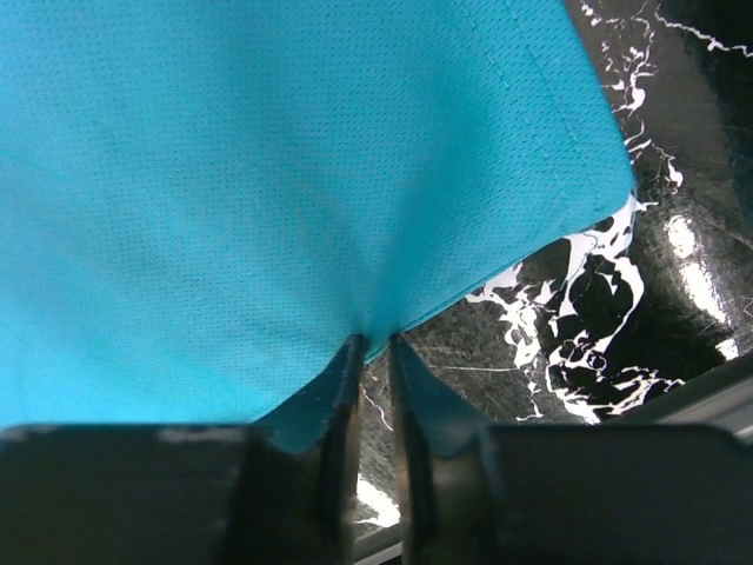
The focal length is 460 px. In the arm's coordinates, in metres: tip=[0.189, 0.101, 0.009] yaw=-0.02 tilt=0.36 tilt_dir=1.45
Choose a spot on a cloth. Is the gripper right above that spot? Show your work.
Cloth: at (244, 183)
Where the gripper would land: (375, 340)
Offset right in the picture: about -0.035 m
Offset up in the picture: about 0.053 m
Picture right, in the arm's axes = (cos(yaw), sin(yaw)) = (cos(-0.02), sin(-0.02)) = (1.000, -0.020)
Picture up, in the arm's axes = (-sin(yaw), cos(yaw)) = (0.020, 1.000)
Move = offset right * picture right + offset up * picture up = -0.035 * (1.000, -0.020) + 0.053 * (0.020, 1.000) = (-0.034, 0.054) m
Goal = tip + move = (0.189, 0.101) + (-0.034, 0.054) = (0.155, 0.155) m
Distance to move = sqrt((-0.034)^2 + 0.054^2) = 0.064 m
Lined up (within 0.02 m)? 0.064 >= 0.02, so no
